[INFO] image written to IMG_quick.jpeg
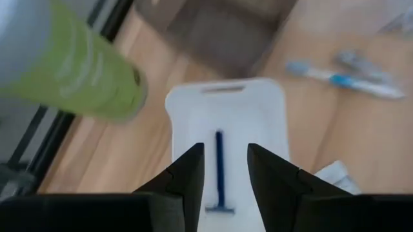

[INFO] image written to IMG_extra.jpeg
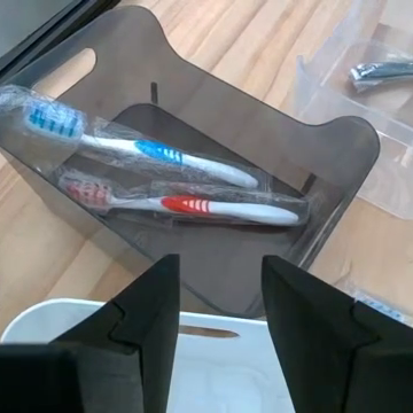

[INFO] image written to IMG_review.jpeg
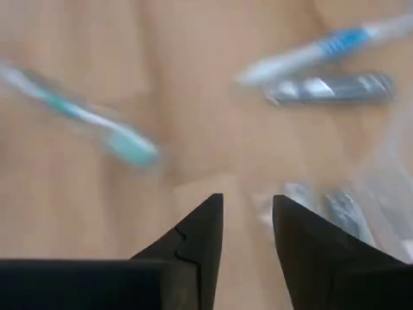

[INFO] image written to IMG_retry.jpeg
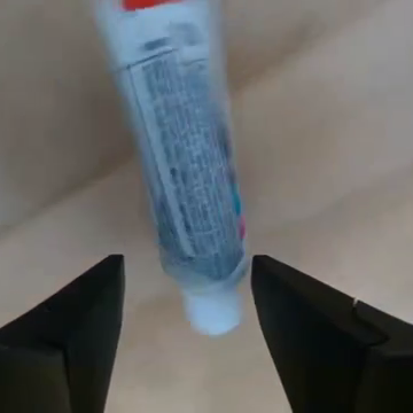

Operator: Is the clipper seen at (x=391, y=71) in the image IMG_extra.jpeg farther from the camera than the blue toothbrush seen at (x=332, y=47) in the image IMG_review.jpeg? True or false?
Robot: true
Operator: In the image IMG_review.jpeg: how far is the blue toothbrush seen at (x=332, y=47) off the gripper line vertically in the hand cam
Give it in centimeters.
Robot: 5.9 cm up
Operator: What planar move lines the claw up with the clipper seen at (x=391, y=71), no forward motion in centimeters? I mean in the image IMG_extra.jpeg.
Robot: 16.9 cm right, 5.9 cm up
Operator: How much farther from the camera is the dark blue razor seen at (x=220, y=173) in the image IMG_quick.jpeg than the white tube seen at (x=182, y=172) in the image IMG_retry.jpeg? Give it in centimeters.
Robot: 21.5 cm
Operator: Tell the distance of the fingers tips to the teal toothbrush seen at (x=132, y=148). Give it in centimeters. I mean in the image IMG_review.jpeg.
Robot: around 12.5 cm
